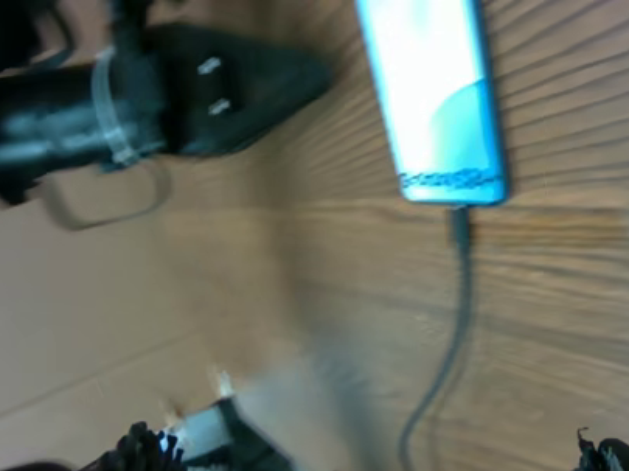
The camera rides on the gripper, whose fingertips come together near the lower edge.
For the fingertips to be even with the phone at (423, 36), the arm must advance 18.4 cm.
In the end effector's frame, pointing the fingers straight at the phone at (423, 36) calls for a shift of 1.4 cm to the right and 7.6 cm up.
